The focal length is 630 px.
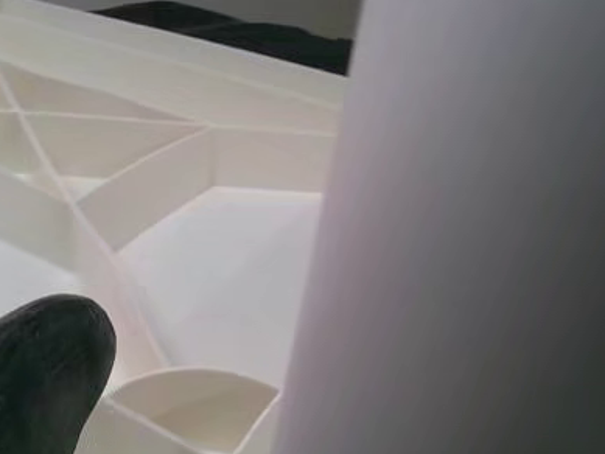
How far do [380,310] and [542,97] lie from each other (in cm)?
2.3

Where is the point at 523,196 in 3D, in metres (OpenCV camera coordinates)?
(0.017, -0.002, 0.050)

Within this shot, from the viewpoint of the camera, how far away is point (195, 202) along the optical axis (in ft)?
1.054

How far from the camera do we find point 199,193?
0.331m

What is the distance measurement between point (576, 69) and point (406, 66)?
0.043ft

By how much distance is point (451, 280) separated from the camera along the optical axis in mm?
54

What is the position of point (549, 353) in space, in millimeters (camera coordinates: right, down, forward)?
(20, 10, 52)

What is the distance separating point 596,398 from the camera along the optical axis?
0.052 metres

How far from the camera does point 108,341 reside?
0.324 feet

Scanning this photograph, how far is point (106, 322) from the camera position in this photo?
10.1 cm

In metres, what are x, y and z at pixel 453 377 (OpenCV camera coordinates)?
(0.013, 0.013, 0.057)

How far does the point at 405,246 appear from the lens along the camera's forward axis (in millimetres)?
56

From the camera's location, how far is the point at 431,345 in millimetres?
57

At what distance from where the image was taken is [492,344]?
2.14 inches

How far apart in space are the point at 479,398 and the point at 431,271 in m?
0.012
